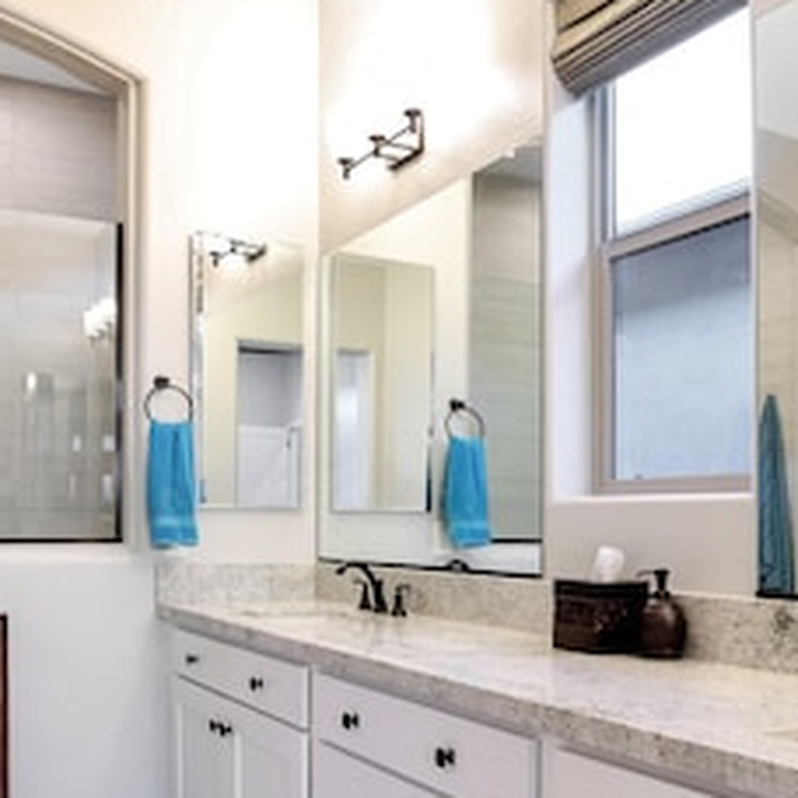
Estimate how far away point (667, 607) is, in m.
1.934
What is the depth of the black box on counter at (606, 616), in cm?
202.1
